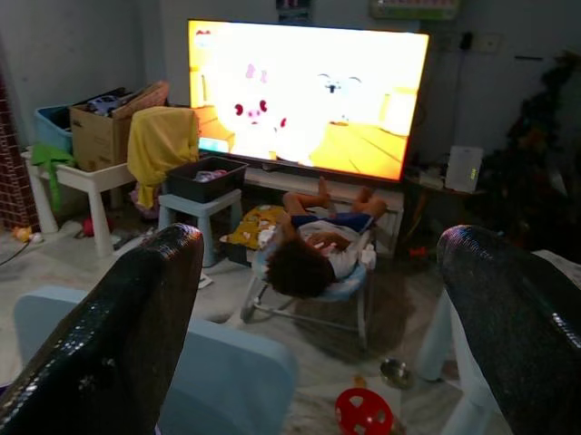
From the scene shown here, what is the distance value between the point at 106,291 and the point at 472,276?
78 millimetres

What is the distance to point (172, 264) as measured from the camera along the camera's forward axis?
0.261 feet

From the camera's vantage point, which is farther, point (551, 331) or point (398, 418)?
point (398, 418)

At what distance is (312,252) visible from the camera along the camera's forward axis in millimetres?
1049

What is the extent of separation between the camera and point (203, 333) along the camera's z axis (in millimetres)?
404

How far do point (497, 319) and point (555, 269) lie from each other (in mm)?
15

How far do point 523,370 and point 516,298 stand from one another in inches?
0.53

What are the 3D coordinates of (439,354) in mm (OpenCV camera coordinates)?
(441, 415, 1079)

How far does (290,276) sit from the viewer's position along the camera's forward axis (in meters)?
1.039

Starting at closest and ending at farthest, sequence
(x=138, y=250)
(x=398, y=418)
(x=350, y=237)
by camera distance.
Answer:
(x=138, y=250) → (x=398, y=418) → (x=350, y=237)

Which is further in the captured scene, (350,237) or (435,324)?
(350,237)

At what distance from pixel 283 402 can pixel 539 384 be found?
1.236ft

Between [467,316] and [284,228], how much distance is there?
126.4 centimetres

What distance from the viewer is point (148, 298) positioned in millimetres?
67

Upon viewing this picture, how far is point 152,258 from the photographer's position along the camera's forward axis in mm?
76

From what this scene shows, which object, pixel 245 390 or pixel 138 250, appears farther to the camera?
pixel 245 390

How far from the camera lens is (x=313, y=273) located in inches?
41.05

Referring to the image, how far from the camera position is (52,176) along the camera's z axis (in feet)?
5.050

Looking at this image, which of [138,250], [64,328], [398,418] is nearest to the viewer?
[64,328]

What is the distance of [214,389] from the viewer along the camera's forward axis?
41.4 cm

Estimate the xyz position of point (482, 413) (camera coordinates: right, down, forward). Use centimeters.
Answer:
(33.4, 34.7, 63.7)

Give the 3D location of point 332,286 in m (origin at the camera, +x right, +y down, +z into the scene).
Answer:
(0.127, 0.217, 1.094)
